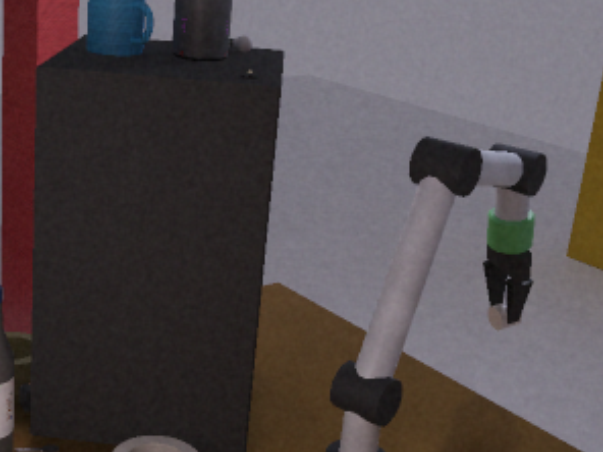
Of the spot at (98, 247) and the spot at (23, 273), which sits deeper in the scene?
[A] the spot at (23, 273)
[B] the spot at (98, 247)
A
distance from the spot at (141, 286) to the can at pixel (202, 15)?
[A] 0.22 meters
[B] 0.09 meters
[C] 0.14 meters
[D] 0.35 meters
D
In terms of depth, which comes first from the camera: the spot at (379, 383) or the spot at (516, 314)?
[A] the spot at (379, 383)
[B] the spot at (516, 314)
A
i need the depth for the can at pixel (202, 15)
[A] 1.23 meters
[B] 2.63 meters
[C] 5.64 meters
A
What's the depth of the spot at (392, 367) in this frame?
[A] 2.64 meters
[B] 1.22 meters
B
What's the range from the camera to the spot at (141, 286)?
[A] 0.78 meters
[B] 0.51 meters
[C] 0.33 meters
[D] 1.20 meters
D
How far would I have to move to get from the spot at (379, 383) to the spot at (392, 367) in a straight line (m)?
0.03 meters.
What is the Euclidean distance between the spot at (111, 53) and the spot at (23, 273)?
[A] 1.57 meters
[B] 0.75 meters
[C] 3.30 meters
A
